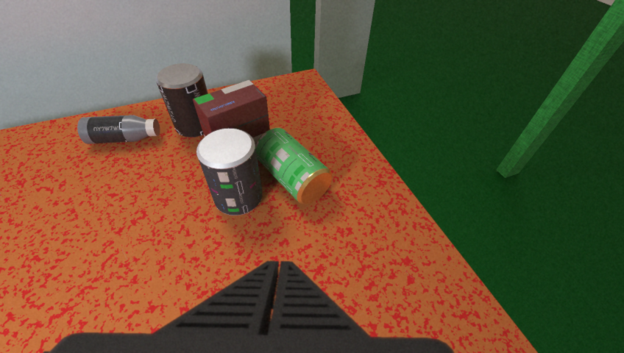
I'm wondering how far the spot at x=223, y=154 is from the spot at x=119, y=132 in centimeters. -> 25.9
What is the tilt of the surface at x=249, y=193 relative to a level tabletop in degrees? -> 90
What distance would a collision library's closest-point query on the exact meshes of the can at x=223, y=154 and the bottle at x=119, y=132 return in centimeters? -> 16.4
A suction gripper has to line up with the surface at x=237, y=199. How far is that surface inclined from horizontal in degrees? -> 90
